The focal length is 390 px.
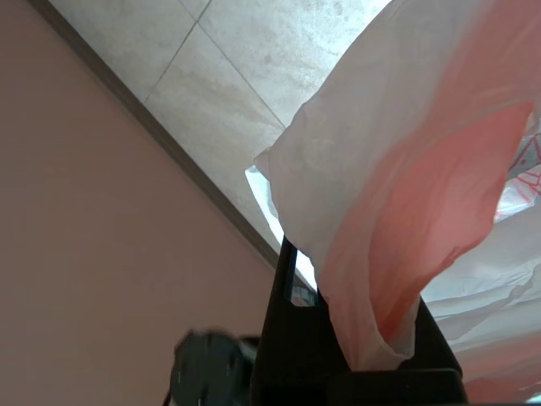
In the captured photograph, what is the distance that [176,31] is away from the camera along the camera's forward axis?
2.493 ft

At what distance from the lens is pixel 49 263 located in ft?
2.464

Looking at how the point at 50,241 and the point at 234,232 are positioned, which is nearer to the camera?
the point at 50,241

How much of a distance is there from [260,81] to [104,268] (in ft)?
1.580

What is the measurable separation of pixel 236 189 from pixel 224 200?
0.060 m

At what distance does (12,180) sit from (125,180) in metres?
0.204

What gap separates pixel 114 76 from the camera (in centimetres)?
93.3

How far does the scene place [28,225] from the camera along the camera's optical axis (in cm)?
75.3

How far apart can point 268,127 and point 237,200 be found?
25.8cm

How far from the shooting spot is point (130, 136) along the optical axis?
36.15 inches

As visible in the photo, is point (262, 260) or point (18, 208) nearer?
point (18, 208)

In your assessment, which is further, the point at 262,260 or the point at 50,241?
the point at 262,260

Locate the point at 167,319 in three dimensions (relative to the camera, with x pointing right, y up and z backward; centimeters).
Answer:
(-21.5, -24.6, -83.5)

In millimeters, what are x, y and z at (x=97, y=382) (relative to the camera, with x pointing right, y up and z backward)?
(-316, -329, -731)

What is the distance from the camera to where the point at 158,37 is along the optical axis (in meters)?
0.792

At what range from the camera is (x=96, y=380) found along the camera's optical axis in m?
0.732

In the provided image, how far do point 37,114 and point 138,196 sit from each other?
256 millimetres

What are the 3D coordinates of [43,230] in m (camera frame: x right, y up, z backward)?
(-0.430, -0.053, -0.762)

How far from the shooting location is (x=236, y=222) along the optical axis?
0.993 metres

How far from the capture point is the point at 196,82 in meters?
0.813

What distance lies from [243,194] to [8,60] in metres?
0.560
